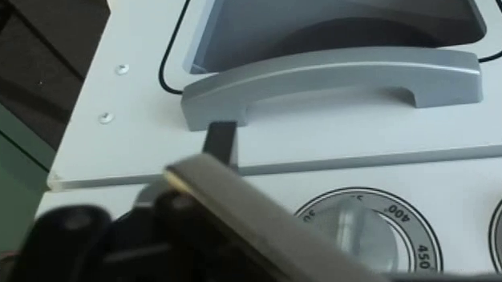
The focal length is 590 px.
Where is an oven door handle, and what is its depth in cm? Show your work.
Location: (434, 72)
Endpoints: (181, 99), (480, 68)
Size in the image = √((480 - 181)² + (99 - 68)²) = 301 px
Physical size ≈ 12.1 cm
Depth = focal length × physical size / size in the image = 590 × 12.1 / 301 = 23.7 cm
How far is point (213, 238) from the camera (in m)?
0.099
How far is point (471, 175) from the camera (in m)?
0.216
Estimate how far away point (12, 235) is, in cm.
156.2
